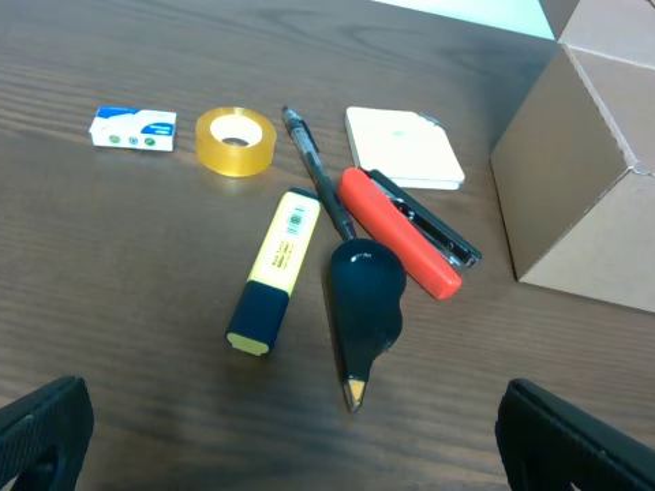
Question: how far away is the spot at pixel (x=173, y=291) from the camera in this shot
A: 23 centimetres B: 48 centimetres
Answer: A

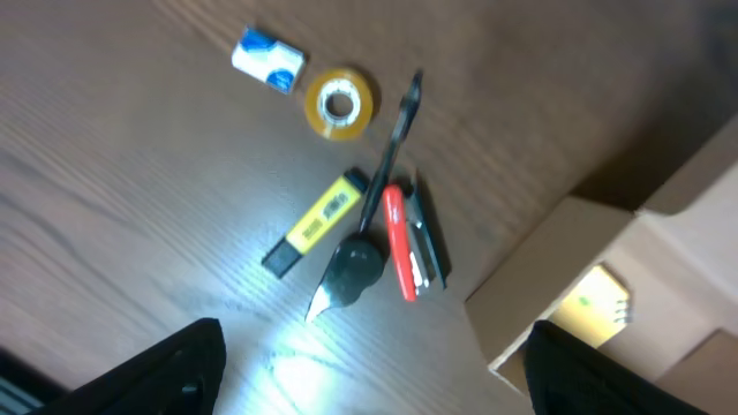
Question: how far away is the spot at pixel (x=649, y=311) from the camera in this shot
A: 55 centimetres B: 33 centimetres C: 148 centimetres D: 90 centimetres
Answer: B

